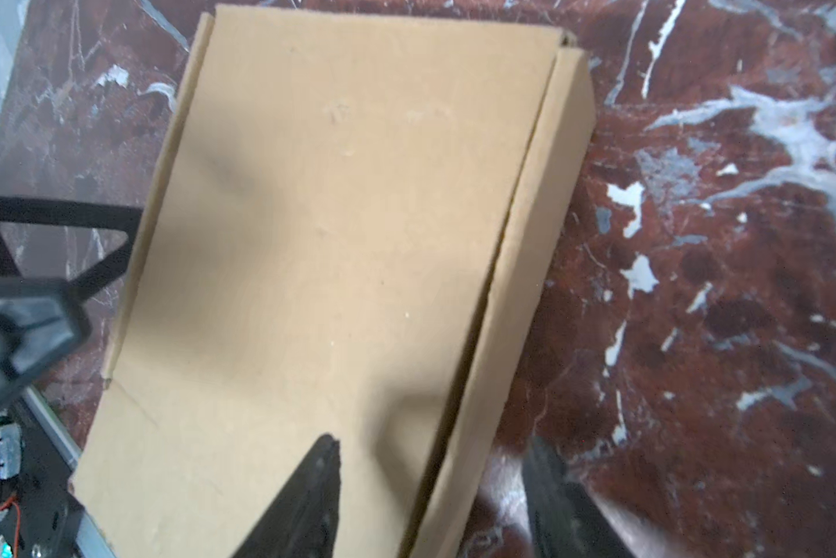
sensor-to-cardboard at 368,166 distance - 118 mm
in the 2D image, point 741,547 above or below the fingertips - below
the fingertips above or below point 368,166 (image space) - below
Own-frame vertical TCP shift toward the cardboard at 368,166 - up
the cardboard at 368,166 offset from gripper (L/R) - 16 mm to the left
